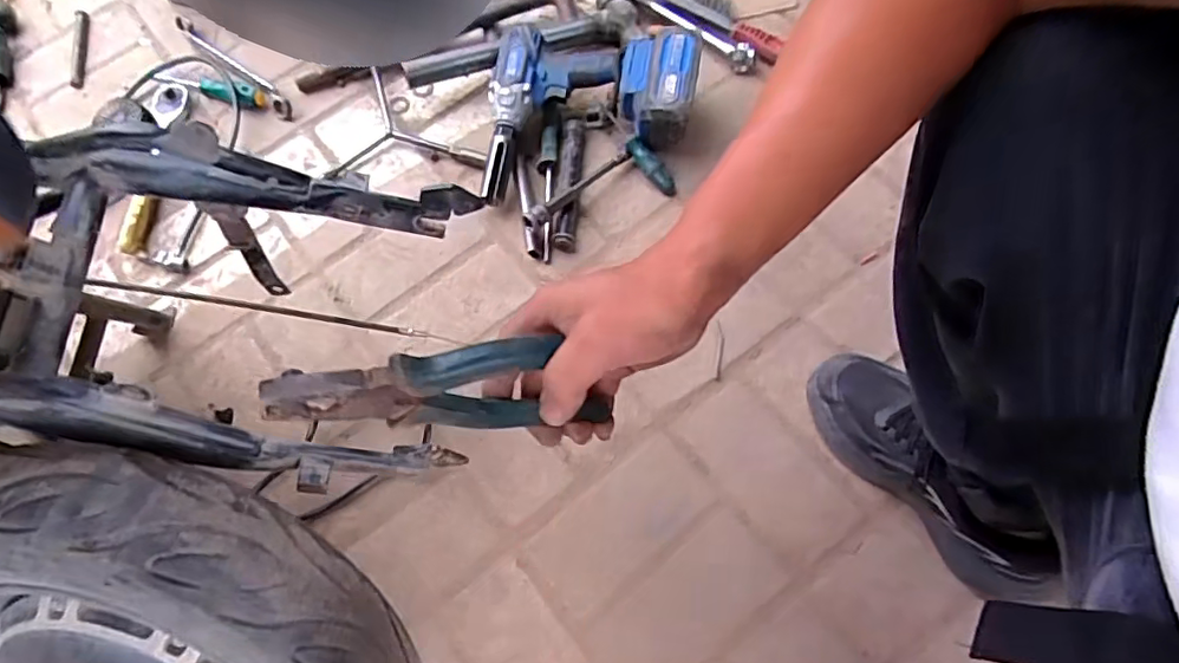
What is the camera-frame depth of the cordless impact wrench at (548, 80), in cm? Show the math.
Edge pixels: (489, 91), (696, 91)
Real span parallel to the image plane: about 25.1 cm
Span in the image = 696 - 489 = 207 px
Focal length: about 660 px
Depth = focal length * real span / span in the image = 660 * 25.1 / 207 = 80.0 cm
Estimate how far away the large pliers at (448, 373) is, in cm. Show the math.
Edge pixels: (268, 419), (610, 401)
Real span parallel to the image plane: about 17.8 cm
Span in the image = sqrt((610 - 268)^2 + (419 - 401)^2) = 342 px
Depth = focal length * real span / span in the image = 660 * 17.8 / 342 = 34.4 cm
